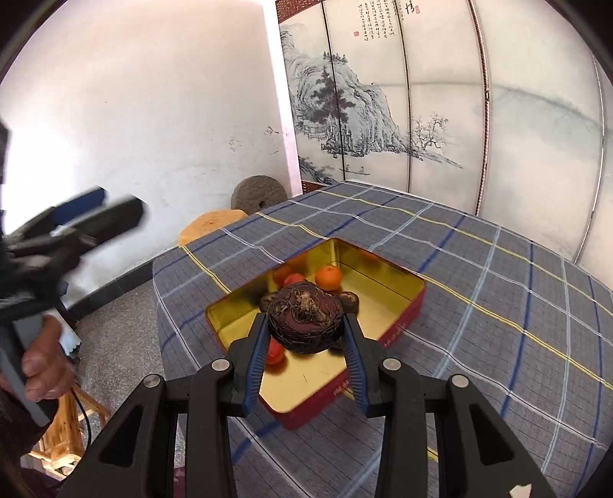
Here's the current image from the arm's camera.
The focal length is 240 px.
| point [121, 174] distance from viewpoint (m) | 1.141 |
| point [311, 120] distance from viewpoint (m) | 1.479 |
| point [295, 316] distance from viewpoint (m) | 0.111 |
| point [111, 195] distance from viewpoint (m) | 1.143 |
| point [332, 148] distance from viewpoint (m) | 1.481 |
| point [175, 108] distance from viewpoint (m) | 1.164 |
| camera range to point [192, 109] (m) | 1.242 |
